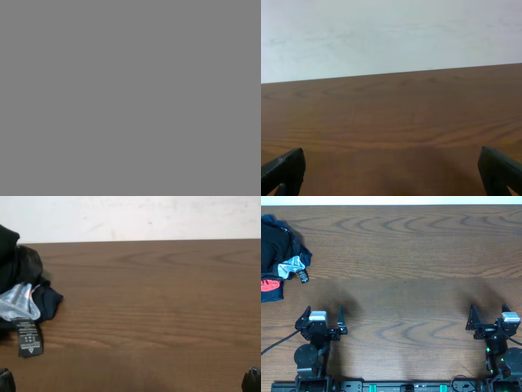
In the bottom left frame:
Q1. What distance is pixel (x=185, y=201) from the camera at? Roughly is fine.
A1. 22 inches.

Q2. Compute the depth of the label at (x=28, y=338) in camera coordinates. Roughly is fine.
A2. 12 inches.

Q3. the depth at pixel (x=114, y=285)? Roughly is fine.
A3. 17 inches.

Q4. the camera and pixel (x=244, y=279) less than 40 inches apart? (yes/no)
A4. Yes.

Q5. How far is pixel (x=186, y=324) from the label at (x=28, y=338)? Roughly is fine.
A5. 8 inches.

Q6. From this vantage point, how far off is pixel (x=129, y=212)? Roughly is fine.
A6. 22 inches.

